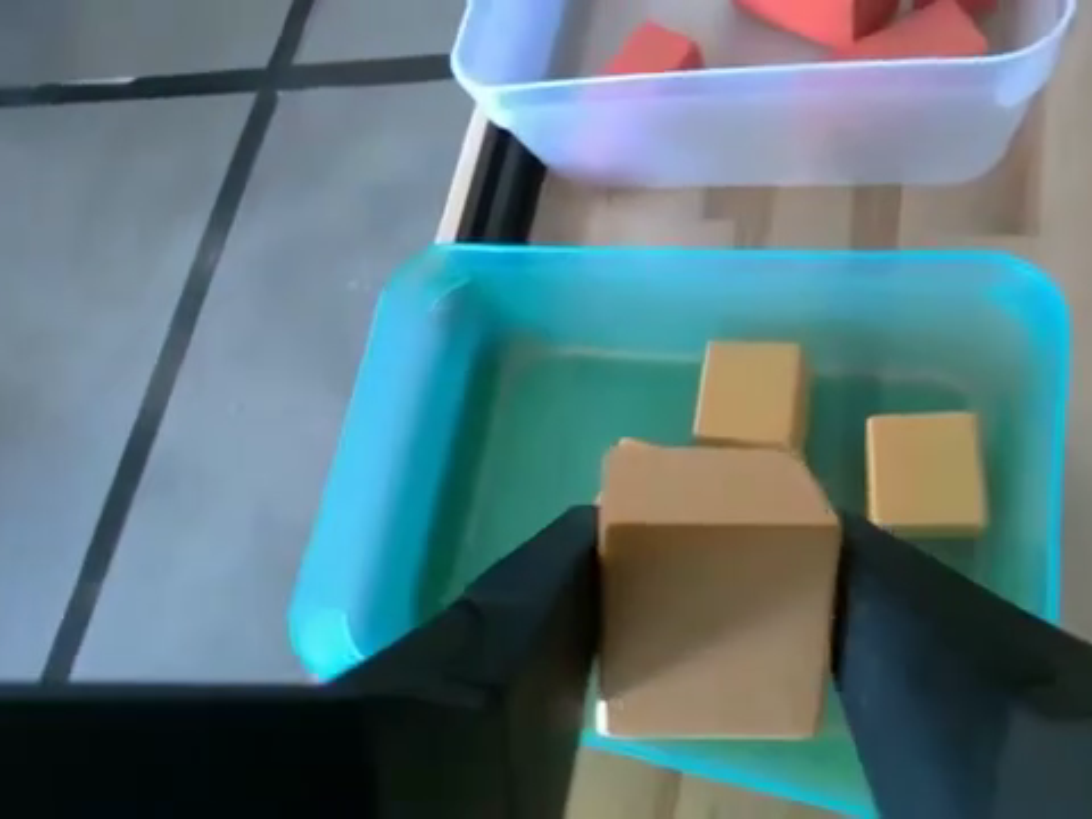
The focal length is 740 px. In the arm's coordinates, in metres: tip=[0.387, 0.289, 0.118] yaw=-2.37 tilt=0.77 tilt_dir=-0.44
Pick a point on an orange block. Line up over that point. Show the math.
Orange block: pixel (717, 594)
Going straight down, the gripper lands at: (719, 544)
Offset right in the picture ≈ 0.004 m
Offset up in the picture ≈ -0.009 m
Picture right, in the arm's axes = (cos(yaw), sin(yaw)) = (cos(-2.37), sin(-2.37)) = (-0.717, -0.697)
Picture up, in the arm's axes = (-sin(yaw), cos(yaw)) = (0.697, -0.717)
Move = offset right × picture right + offset up × picture up = 0.004 × (-0.717, -0.697) + (-0.009) × (0.697, -0.717) = (-0.009, 0.004) m
Goal = tip + move = (0.387, 0.289) + (-0.009, 0.004) = (0.378, 0.293) m
Distance to move = √((-0.009)² + 0.004²) = 0.010 m
Lined up before the move (within 0.02 m)? 0.010 < 0.02, so yes
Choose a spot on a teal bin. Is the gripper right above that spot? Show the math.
Teal bin: pixel (410, 456)
Going straight down, the gripper lands at: (719, 544)
Offset right in the picture ≈ -0.119 m
Offset up in the picture ≈ 0.050 m
Picture right, in the arm's axes = (cos(yaw), sin(yaw)) = (cos(-2.37), sin(-2.37)) = (-0.717, -0.697)
Picture up, in the arm's axes = (-sin(yaw), cos(yaw)) = (0.697, -0.717)
Move = offset right × picture right + offset up × picture up = -0.119 × (-0.717, -0.697) + 0.050 × (0.697, -0.717) = (0.120, 0.047) m
Goal = tip + move = (0.387, 0.289) + (0.120, 0.047) = (0.507, 0.336) m
Distance to move = √(0.120² + 0.047²) = 0.129 m
Lined up (within 0.02 m)? 0.129 ≥ 0.02, so no
